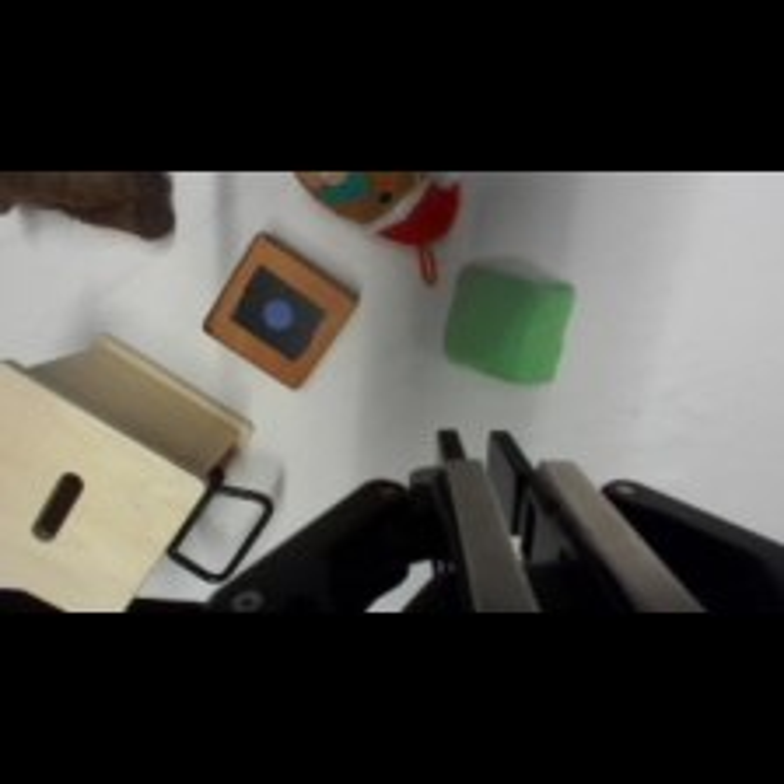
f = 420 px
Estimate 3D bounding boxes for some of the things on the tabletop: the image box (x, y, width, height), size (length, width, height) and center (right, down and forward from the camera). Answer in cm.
1. green block: [444, 270, 134, 115]; [9.6, 7.9, 4.8]; [9.4, -5.3, 34.4] cm

